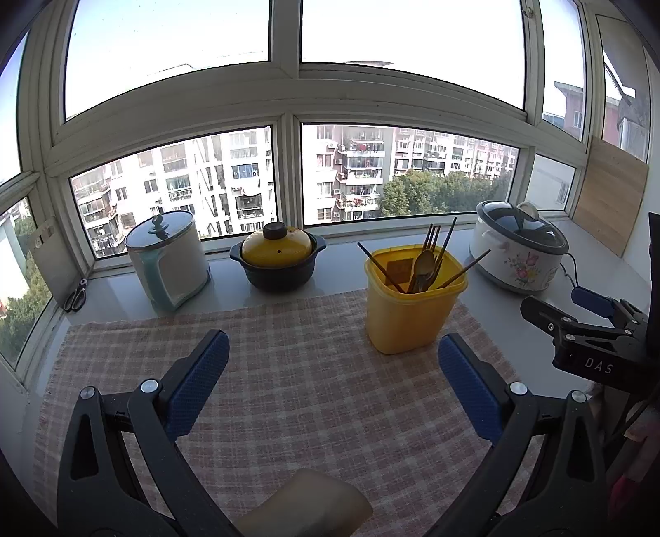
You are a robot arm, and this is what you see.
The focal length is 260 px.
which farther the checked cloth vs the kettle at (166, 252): kettle
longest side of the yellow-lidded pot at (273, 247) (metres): 0.142
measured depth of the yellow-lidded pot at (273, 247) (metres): 0.477
